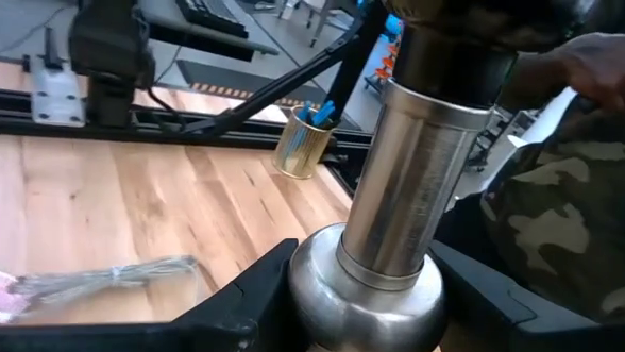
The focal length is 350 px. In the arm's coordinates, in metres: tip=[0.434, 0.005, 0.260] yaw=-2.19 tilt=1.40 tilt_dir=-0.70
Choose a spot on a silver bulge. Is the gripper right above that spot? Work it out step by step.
Silver bulge: pixel (365, 309)
Going straight down, the gripper lands: below the image
Gap right in the image ≈ -0.009 m
Gap up in the image ≈ -0.034 m (measured parallel to the ground, though from here the point appears above the landing spot)
Image right, in the arm's axes = (cos(yaw), sin(yaw)) = (cos(-2.19), sin(-2.19)) = (-0.580, -0.814)
Image up, in the arm's axes = (-sin(yaw), cos(yaw)) = (0.814, -0.580)
Move = gap right × image right + gap up × image up = -0.009 × (-0.580, -0.814) + (-0.034) × (0.814, -0.580) = (-0.022, 0.027) m
New position = tip + move = (0.434, 0.005) + (-0.022, 0.027) = (0.412, 0.032) m
Distance to move = √((-0.022)² + 0.027²) = 0.035 m
Lined up (within 0.02 m)? 0.035 ≥ 0.02, so no
